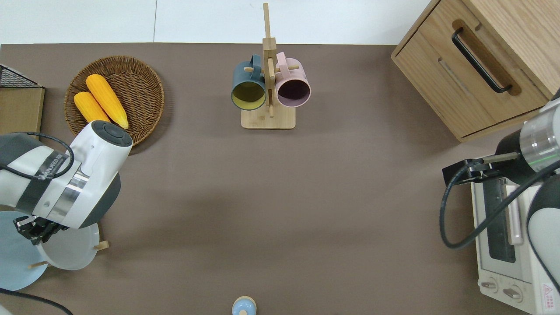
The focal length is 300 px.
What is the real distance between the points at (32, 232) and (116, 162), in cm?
28.0
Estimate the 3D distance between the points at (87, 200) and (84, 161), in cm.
6.3
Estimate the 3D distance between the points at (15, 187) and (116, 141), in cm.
14.1
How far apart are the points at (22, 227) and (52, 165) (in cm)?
24.3
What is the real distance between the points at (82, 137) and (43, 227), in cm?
25.9
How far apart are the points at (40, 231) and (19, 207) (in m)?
0.243
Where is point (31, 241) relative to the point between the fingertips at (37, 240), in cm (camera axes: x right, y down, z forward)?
0.4, -0.4, -2.3
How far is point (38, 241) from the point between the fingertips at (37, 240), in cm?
2.4
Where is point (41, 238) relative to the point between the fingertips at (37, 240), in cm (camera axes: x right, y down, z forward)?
2.6, -1.1, -2.3
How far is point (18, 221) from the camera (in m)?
0.570
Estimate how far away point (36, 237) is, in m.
0.632
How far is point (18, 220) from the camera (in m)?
0.571
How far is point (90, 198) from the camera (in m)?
0.450
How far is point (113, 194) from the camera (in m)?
0.486
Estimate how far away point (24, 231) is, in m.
0.571
